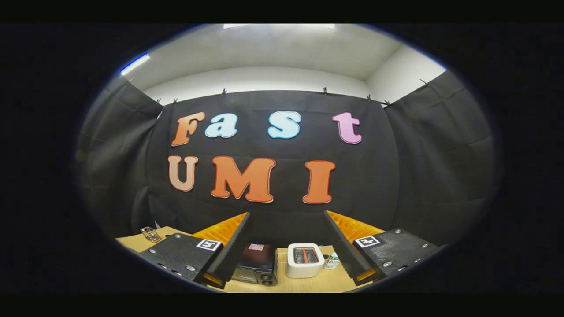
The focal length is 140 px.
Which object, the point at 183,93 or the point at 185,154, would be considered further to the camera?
the point at 183,93

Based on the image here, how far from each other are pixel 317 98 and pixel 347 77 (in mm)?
1384

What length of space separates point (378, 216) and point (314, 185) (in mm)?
494

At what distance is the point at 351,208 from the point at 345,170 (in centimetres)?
25.2

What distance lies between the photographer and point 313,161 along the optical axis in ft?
2.54

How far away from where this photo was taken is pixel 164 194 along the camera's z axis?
2.464 feet

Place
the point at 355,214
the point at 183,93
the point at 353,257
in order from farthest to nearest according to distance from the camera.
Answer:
the point at 183,93
the point at 355,214
the point at 353,257

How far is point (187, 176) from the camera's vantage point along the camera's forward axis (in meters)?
0.77

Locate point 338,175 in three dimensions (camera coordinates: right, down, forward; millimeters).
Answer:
(291, 68, 767)

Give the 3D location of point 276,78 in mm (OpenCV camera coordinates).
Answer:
(-112, -1223, 1491)

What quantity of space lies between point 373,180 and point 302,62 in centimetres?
184.4

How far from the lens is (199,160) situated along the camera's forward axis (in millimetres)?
787

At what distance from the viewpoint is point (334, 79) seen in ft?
5.15

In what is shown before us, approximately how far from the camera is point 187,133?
0.82 metres

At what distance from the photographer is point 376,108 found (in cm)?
84.8

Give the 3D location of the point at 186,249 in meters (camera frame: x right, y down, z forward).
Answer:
(-0.060, 0.059, 0.055)

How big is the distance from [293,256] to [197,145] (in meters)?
0.89

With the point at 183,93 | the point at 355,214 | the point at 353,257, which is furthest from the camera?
the point at 183,93

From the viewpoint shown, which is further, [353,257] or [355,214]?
[355,214]

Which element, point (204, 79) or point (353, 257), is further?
point (204, 79)

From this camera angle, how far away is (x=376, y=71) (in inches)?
52.61

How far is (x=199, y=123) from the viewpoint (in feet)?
2.72

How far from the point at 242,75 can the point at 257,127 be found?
1.32m
